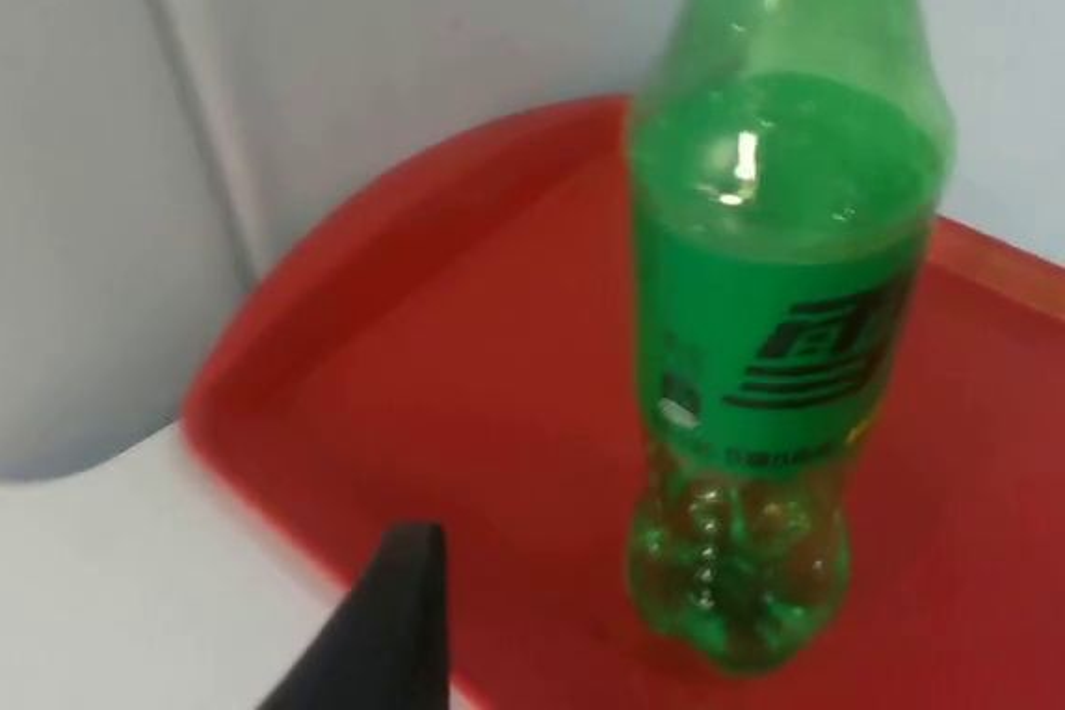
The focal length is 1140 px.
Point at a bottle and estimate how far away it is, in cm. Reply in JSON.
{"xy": [790, 123], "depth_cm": 19.7}
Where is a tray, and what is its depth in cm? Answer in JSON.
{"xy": [426, 365], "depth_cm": 40.8}
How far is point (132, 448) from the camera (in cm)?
39.3
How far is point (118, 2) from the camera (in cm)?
33.5
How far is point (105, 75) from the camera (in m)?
0.344
